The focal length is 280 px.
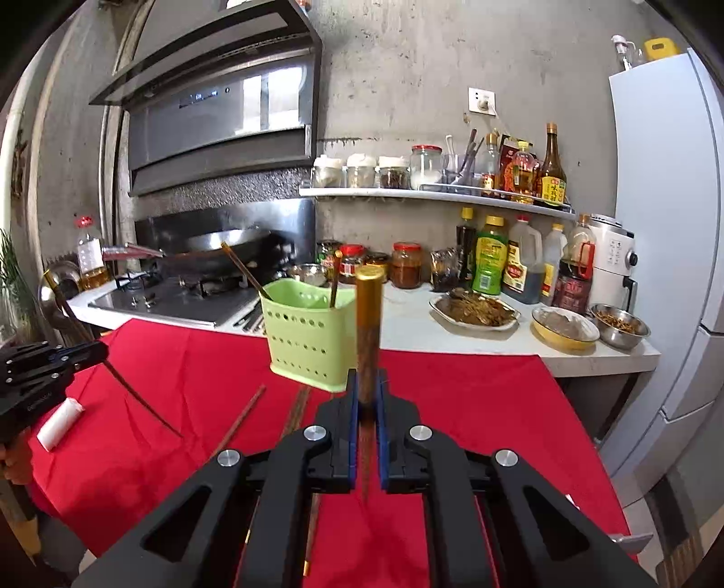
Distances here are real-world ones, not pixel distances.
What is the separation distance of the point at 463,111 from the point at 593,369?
0.805 meters

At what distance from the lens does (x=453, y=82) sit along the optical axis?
0.622 m

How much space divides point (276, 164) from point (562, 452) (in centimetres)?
97.4

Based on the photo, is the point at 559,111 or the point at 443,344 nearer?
the point at 443,344

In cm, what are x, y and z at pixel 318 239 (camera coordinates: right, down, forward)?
(-15.5, -23.1, 89.1)

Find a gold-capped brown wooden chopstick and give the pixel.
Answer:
(369, 335)

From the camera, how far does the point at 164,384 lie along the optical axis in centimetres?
37.0

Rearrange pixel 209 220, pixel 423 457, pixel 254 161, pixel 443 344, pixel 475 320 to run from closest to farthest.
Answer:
pixel 423 457, pixel 443 344, pixel 475 320, pixel 254 161, pixel 209 220

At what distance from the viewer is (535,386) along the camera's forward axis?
15.38 inches

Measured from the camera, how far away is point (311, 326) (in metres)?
0.367

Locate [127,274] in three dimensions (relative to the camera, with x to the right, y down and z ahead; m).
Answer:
(-0.946, -0.139, 0.804)

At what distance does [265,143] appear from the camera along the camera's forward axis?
74.3cm

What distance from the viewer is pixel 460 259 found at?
79.7 cm

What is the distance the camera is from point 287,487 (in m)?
0.051

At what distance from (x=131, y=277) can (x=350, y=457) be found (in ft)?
3.874

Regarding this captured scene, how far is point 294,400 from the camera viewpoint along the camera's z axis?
1.231 ft

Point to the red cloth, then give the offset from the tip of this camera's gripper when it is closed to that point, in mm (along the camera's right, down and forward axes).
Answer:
[475,407], offset (157, 105, 232)

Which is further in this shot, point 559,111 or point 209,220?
point 209,220

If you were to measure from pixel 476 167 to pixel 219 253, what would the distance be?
72.0 cm
